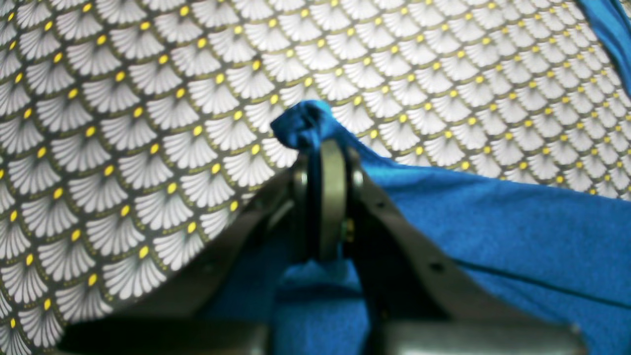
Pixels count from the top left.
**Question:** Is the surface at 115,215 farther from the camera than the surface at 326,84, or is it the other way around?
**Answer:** The surface at 326,84

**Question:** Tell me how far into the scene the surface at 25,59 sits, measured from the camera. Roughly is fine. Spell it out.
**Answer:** Seventeen centimetres

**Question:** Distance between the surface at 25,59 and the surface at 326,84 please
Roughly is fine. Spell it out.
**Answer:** Nineteen centimetres

